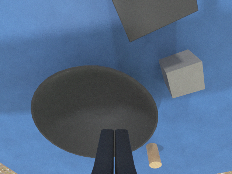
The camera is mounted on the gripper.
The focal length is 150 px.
What's the camera's distance to the cube located at (x=182, y=73)? (Unit: cm)

18.8 cm

What's the camera's distance to the cylinder located at (x=153, y=155)? (Unit: cm)

30.9 cm

What's the camera's distance to the spot at (x=48, y=148)? (Unit: cm)

35.5 cm

What's the camera's distance to the bowl located at (x=92, y=108)? (Unit: cm)

27.7 cm

What's the camera's distance to the spot at (x=63, y=119)? (Unit: cm)

26.4 cm

What's the camera's distance to the spot at (x=118, y=143)? (Unit: cm)

8.8 cm

Identify the one closer to the camera: the spot at (x=72, y=111) or the spot at (x=37, y=172).

The spot at (x=72, y=111)

